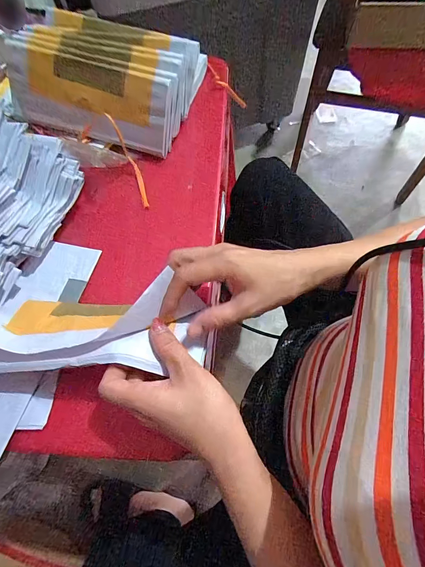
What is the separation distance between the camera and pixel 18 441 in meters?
0.290

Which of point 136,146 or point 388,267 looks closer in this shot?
point 388,267

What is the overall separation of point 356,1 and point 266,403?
70.5 centimetres

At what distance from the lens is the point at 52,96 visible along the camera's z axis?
440 mm

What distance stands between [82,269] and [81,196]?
0.381ft

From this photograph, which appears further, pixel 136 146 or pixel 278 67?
pixel 278 67

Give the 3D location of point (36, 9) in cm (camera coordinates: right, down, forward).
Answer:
(-71.3, -110.7, 126.0)

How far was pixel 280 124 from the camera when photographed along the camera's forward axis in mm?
1163

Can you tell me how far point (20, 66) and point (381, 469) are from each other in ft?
1.945

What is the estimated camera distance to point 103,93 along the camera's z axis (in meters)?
0.419

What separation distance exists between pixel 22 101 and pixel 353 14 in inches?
23.54

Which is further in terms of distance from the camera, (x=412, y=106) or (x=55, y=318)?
(x=412, y=106)

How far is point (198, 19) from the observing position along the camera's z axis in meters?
0.785

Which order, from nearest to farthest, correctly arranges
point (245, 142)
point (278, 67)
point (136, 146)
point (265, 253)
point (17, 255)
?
point (265, 253), point (17, 255), point (136, 146), point (278, 67), point (245, 142)

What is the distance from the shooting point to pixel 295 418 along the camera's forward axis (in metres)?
0.296

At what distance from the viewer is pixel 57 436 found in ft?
0.952

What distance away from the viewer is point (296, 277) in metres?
0.274

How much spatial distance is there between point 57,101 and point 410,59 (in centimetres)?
67.5

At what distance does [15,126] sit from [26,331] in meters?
0.232

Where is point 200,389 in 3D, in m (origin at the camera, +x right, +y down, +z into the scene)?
(-0.009, 0.085, 0.240)

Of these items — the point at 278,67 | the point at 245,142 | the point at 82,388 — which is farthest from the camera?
the point at 245,142

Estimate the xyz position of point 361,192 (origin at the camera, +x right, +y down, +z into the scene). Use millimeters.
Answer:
(507, -306, 1033)

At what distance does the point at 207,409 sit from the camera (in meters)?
0.233
